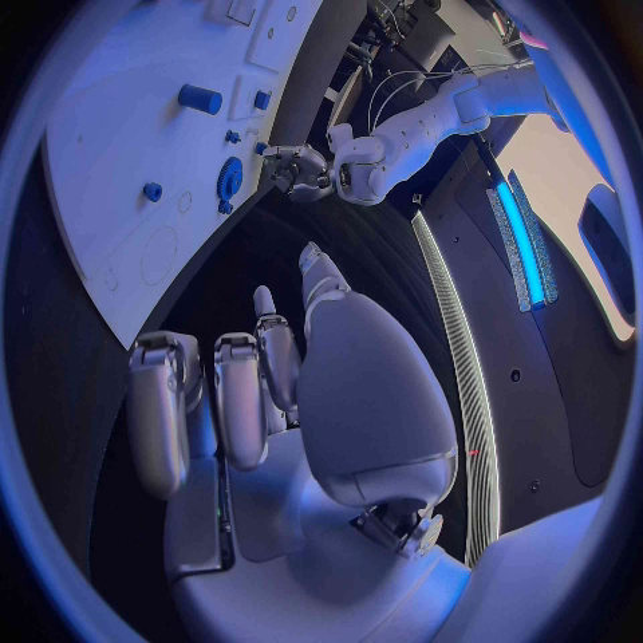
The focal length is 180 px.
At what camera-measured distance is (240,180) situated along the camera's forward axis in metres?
0.25

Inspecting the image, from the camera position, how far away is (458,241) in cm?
170.1

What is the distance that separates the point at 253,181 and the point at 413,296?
140.2 cm

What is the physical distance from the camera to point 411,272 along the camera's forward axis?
1611 mm

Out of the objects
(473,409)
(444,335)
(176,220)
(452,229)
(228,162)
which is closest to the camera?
(176,220)

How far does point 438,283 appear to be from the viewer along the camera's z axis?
1.80 meters

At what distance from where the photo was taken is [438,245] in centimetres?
201.1

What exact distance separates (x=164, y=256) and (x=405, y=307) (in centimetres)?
133.3

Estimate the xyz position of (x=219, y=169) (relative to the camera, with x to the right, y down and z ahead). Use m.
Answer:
(-0.141, -0.177, 0.203)

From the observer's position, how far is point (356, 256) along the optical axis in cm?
113.2

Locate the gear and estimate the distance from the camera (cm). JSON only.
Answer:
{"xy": [228, 178], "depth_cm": 22.4}

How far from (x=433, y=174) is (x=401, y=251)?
1865 millimetres

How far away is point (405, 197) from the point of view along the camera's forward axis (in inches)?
105.10

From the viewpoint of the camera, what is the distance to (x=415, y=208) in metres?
2.74

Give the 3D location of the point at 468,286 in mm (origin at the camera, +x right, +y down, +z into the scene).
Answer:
(1530, -292, 1433)

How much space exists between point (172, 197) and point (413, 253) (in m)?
2.33

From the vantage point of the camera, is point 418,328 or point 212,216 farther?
point 418,328

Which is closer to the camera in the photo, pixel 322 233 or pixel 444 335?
pixel 322 233
